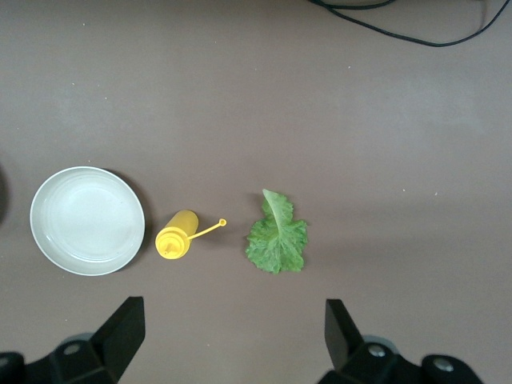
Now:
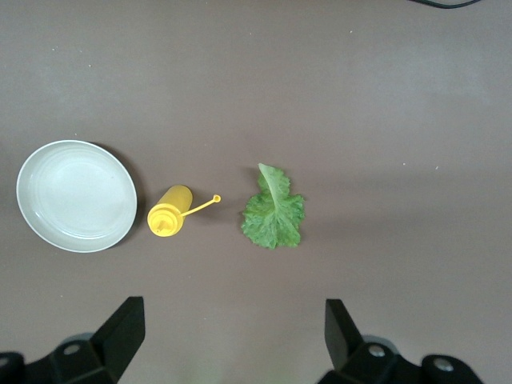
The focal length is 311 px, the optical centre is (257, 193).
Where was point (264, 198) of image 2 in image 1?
[268, 222]
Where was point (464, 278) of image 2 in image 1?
[469, 304]
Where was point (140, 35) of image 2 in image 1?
[153, 70]
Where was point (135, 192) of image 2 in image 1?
[143, 216]
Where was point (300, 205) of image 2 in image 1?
[303, 230]
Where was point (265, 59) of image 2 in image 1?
[269, 92]
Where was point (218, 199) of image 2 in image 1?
[223, 223]
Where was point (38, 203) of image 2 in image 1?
[50, 227]
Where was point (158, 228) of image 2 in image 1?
[166, 250]
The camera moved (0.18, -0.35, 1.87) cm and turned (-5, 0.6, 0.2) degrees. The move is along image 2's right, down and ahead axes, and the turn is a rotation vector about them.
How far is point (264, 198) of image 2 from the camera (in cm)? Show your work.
Same point in image 1: (268, 222)
Lens distortion: small
Corrected for the turn = (268, 222) rotated by (5, -0.6, -0.2) degrees = (265, 195)
Disparity in y = 195 - 198 = -3 px, too small to triangulate
Depth by eye ≈ 55.8 cm
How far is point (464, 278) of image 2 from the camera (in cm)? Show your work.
Same point in image 1: (469, 304)
Lens distortion: small
Corrected for the turn = (469, 304) rotated by (5, -0.6, -0.2) degrees = (459, 273)
Disparity in x = 459 - 464 = -5 px, too small to triangulate
Depth by eye ≈ 63.0 cm
